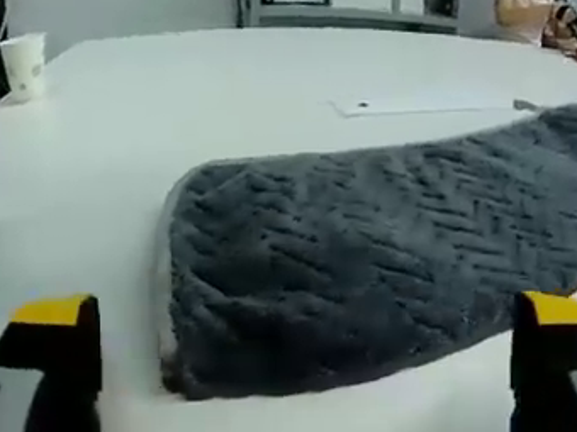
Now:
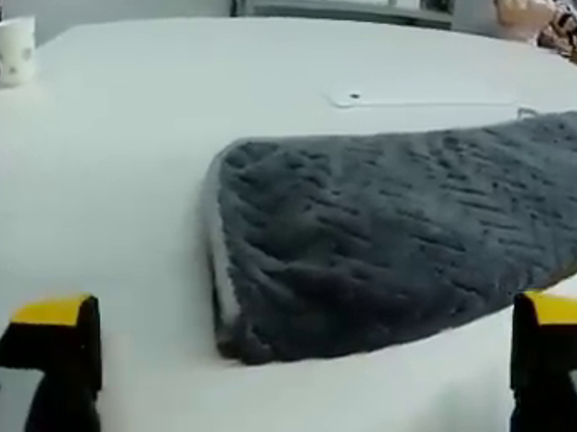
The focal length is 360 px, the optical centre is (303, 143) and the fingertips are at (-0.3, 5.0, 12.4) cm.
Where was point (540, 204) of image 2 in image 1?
[527, 222]
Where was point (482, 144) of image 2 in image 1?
[467, 157]
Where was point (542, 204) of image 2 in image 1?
[529, 222]
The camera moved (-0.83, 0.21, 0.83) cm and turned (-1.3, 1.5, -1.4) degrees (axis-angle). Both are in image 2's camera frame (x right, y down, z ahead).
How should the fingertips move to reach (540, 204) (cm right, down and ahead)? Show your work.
In image 1: (527, 222)
Lens distortion: too large to triangulate
Depth ≈ 20.7 cm
Right of the camera ≈ 16.4 cm
Down from the camera ≈ 4.2 cm
From the fingertips = (right, down, depth) - fingertips = (16.4, 4.2, 20.7) - (-0.3, 5.0, 12.4) = (16.7, -0.8, 8.3) cm
Between the fingers? no
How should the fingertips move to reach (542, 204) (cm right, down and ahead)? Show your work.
In image 1: (529, 222)
Lens distortion: too large to triangulate
Depth ≈ 20.7 cm
Right of the camera ≈ 16.5 cm
Down from the camera ≈ 4.2 cm
From the fingertips = (right, down, depth) - fingertips = (16.5, 4.2, 20.7) - (-0.3, 5.0, 12.4) = (16.8, -0.8, 8.3) cm
Between the fingers? no
